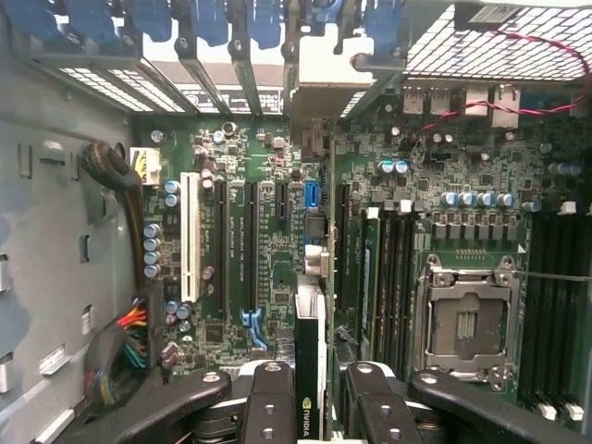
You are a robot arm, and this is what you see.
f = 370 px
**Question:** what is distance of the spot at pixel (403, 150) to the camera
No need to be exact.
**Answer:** 25 cm

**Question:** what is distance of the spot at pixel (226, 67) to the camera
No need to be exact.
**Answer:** 15 cm

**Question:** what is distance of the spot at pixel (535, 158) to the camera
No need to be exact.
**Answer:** 26 cm

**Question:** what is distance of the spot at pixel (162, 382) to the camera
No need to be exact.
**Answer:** 24 cm

